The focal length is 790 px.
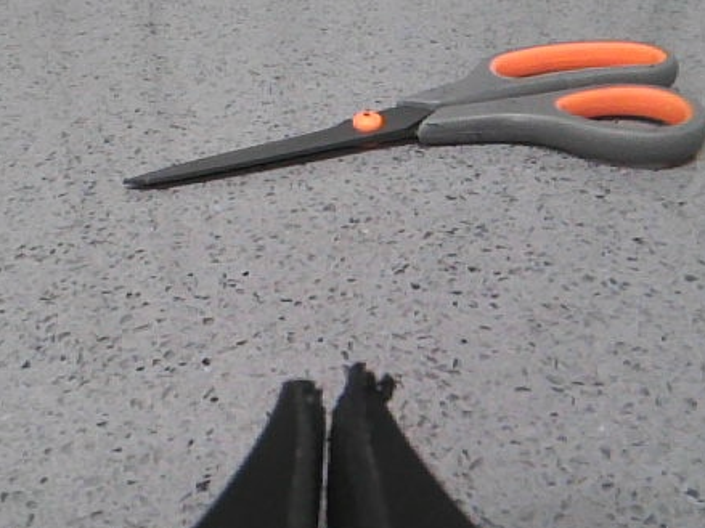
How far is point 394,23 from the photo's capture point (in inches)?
13.60

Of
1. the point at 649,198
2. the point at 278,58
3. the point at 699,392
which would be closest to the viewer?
the point at 699,392

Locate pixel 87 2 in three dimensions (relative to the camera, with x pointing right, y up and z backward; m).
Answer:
(-0.123, 0.122, -0.360)

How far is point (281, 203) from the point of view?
0.234 meters

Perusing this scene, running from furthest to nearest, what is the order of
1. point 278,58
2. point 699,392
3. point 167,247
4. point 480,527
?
point 278,58 → point 167,247 → point 699,392 → point 480,527

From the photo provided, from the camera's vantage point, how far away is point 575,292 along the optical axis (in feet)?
0.672

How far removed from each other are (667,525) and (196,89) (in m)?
0.214

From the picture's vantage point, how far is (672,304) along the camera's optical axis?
20.2 centimetres

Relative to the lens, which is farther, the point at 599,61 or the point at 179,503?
the point at 599,61

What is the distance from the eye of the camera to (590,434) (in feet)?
0.558

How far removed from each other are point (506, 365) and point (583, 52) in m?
0.157

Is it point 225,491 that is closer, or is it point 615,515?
point 225,491

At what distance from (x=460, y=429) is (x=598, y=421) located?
30 millimetres

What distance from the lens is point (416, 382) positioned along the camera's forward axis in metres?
0.180

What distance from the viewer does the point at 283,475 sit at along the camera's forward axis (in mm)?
86

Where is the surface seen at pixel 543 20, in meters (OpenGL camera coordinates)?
(0.085, 0.109, -0.351)

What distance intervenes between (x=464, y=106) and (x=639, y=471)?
14.3cm

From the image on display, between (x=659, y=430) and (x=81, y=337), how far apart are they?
13.1cm

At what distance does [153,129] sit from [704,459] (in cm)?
19.2

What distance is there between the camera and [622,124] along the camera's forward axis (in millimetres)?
268

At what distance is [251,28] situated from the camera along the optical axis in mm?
340

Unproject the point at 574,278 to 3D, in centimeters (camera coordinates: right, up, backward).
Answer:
(5.8, -0.4, -20.9)

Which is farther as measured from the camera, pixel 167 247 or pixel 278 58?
pixel 278 58
